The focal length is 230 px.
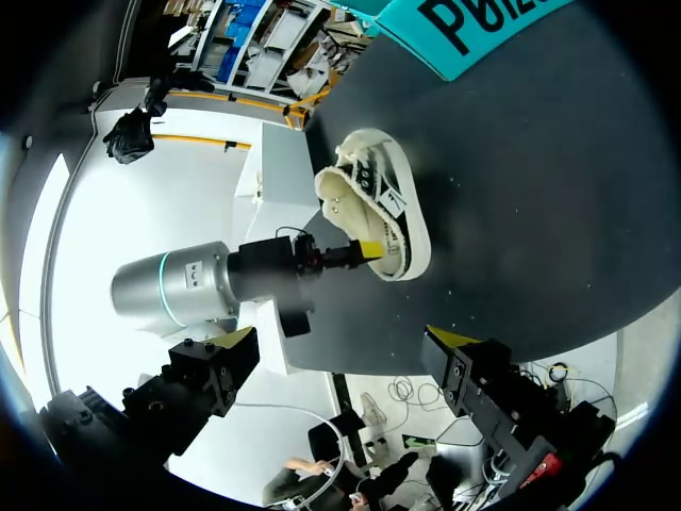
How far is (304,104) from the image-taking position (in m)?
1.972

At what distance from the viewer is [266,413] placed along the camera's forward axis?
1253mm

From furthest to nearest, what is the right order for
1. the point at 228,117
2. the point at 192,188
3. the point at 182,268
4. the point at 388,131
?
1. the point at 228,117
2. the point at 192,188
3. the point at 388,131
4. the point at 182,268

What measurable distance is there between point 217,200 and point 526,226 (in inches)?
73.30

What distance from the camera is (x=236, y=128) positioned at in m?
1.810

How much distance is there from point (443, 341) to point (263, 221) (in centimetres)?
49.6

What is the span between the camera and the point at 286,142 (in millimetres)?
548

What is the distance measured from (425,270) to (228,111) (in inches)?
90.14

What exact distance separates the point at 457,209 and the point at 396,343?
0.219 meters

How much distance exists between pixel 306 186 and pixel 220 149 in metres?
1.738

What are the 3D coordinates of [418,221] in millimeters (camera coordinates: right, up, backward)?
(98, 40, -275)

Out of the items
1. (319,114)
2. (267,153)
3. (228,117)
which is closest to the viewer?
(267,153)

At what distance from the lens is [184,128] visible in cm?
152.0

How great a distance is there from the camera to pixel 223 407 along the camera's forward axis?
6.5cm

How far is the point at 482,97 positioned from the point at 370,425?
1927 mm

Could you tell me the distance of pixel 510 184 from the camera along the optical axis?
0.623ft

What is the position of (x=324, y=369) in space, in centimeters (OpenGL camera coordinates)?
(-4.5, -29.0, -50.4)

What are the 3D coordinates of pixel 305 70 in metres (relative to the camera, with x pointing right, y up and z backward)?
(-0.374, 1.891, -1.739)

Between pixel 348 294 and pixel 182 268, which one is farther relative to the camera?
pixel 348 294

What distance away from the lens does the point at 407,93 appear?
0.300 m

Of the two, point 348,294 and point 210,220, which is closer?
point 348,294

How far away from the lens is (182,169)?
1.433 metres

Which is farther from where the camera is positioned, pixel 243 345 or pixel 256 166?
pixel 256 166
